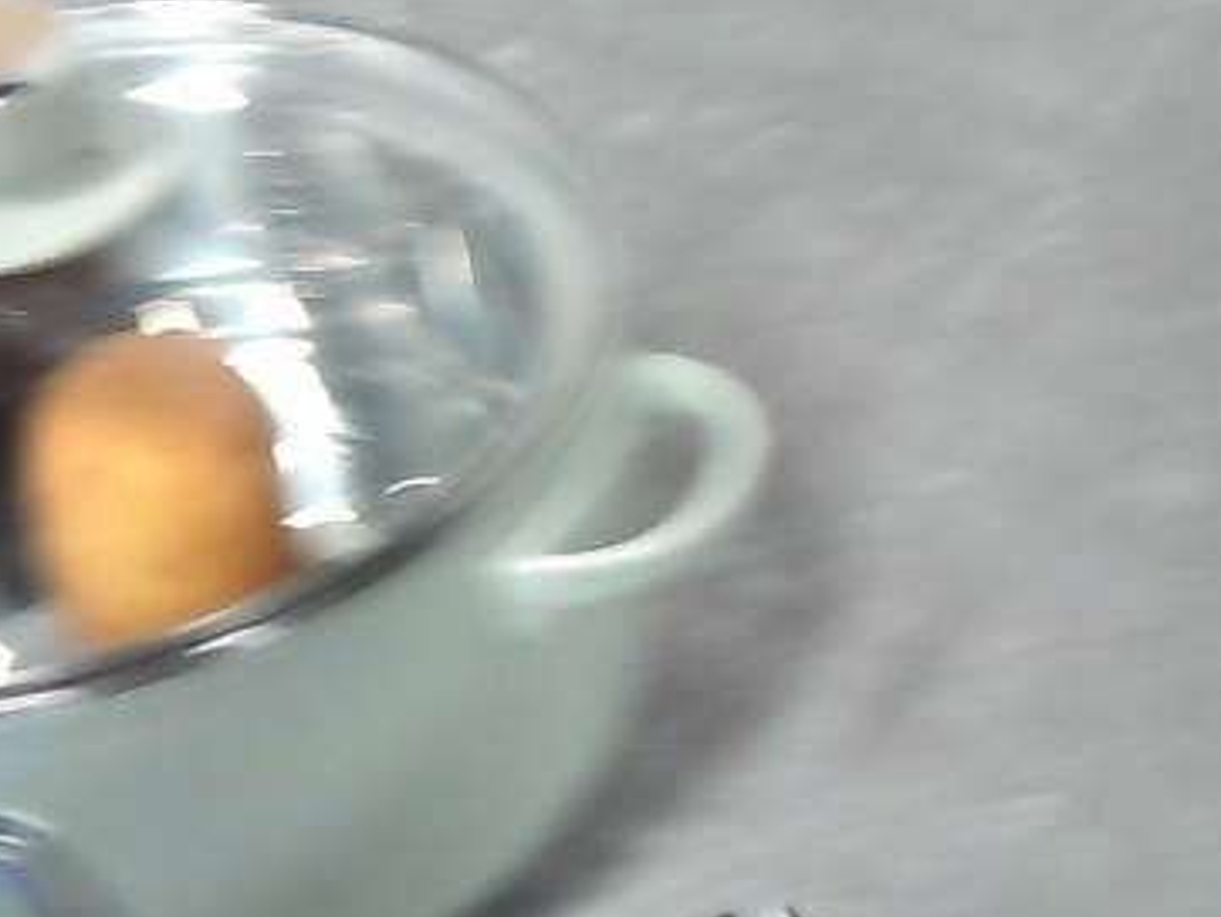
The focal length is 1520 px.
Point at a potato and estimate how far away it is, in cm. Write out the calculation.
Position in the image: (150, 482)
Opposite edges: (20, 516), (272, 448)
Apparent span = sqrt((272 - 20)**2 + (516 - 448)**2) = 261 px
Physical span ~ 5.8 cm
Depth = focal length * physical span / apparent span = 1520 * 5.8 / 261 = 33.8 cm
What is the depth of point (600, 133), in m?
0.63
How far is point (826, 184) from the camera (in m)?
0.60
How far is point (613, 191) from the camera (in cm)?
59.8
